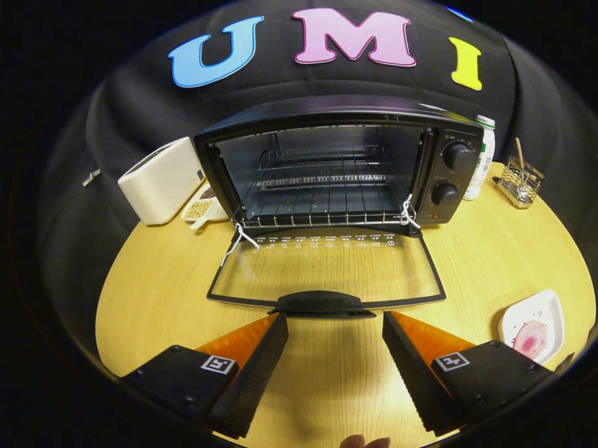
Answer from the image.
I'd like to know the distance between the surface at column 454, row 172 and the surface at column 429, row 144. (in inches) 2.2 inches.
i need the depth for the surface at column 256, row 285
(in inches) 10.4 inches.
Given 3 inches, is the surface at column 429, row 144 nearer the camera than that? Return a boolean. False
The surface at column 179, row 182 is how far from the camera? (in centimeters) 42.1 centimeters.
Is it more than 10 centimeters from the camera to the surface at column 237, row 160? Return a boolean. True
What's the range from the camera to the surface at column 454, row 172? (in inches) 7.3 inches.
